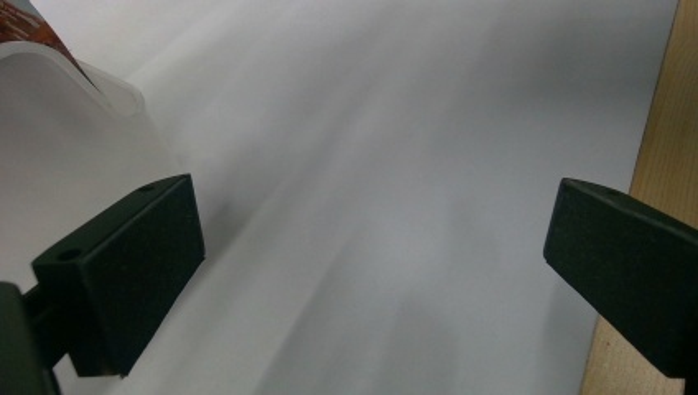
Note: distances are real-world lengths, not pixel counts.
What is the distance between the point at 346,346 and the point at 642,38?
225mm

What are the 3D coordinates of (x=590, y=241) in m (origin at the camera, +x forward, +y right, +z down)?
(0.077, 0.053, 0.010)

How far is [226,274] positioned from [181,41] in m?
0.196

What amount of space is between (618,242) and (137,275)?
0.095 m

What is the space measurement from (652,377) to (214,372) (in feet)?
0.469

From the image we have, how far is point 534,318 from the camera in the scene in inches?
4.86

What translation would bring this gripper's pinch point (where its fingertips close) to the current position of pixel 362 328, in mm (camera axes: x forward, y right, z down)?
(17, -5, 41)

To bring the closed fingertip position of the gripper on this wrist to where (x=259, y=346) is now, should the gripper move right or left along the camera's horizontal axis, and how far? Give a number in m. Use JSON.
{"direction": "left", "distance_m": 0.043}

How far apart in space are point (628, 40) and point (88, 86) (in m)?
0.258

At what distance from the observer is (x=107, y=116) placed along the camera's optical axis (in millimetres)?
123

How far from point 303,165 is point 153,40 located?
184mm

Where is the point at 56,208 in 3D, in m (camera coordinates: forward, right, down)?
(0.120, -0.099, 0.004)

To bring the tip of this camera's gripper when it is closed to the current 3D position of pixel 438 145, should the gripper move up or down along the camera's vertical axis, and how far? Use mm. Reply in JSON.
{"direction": "up", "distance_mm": 32}

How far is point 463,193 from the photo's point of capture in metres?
0.156

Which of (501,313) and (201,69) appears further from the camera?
(201,69)

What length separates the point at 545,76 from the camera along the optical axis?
0.623 feet

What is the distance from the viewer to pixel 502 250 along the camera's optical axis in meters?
0.139

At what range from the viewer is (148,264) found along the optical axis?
0.233 feet

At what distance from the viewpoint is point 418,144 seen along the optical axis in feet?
0.576

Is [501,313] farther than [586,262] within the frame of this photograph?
Yes

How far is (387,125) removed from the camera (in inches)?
7.27

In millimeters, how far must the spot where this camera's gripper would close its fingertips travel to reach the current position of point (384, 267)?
36

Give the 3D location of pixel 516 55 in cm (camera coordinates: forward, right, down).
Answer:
(20.3, 9.7, -8.1)

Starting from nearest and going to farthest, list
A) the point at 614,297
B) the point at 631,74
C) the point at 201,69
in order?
the point at 614,297 → the point at 631,74 → the point at 201,69

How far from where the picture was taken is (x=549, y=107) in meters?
0.177

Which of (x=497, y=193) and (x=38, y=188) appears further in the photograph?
(x=497, y=193)

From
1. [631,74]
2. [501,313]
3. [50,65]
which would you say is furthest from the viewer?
[631,74]
